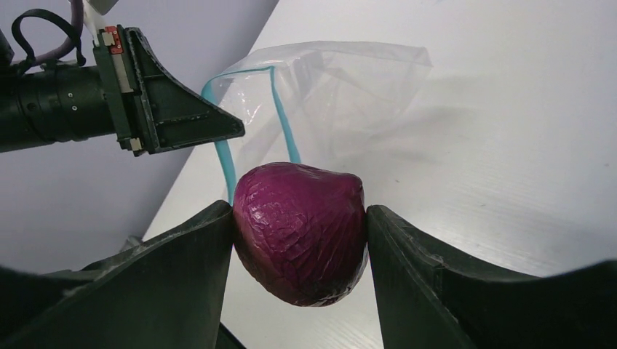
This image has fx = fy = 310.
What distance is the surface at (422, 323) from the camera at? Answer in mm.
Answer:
Around 80 mm.
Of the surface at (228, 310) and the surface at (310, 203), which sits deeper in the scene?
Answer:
The surface at (228, 310).
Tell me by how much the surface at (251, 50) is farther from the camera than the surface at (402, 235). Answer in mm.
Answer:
Around 693 mm.
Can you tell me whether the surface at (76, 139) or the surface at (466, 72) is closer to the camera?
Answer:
The surface at (76, 139).
